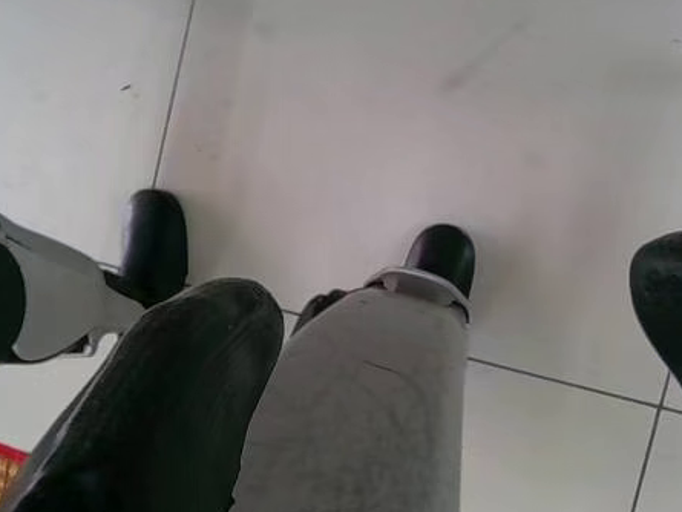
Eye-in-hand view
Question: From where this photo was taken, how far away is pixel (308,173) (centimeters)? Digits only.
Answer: 63.3

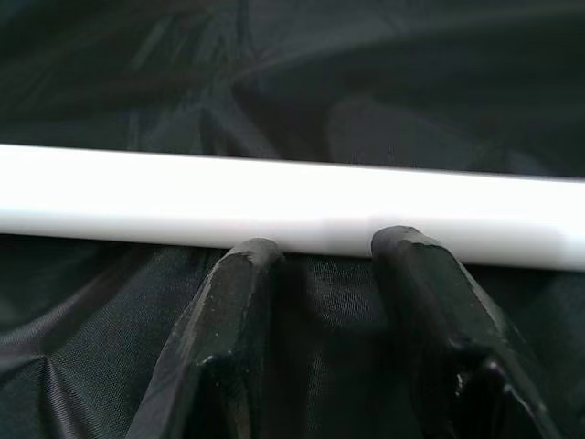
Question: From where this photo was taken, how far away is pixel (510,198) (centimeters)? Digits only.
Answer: 10.4

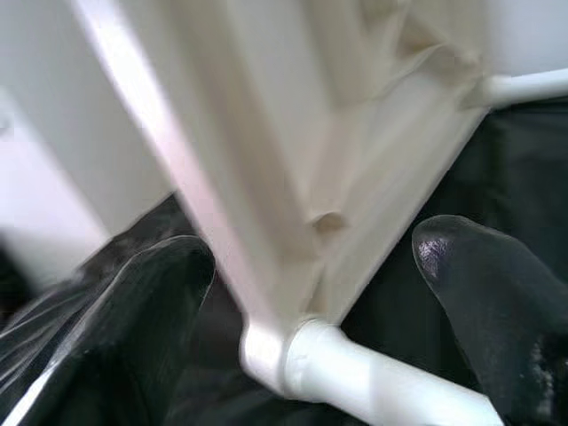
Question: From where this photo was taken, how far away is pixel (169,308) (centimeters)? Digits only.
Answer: 7.3

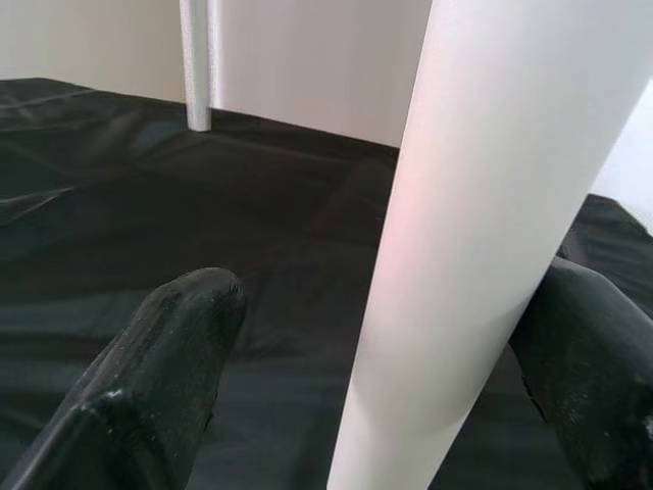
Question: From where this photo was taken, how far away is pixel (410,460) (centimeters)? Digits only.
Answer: 9.8

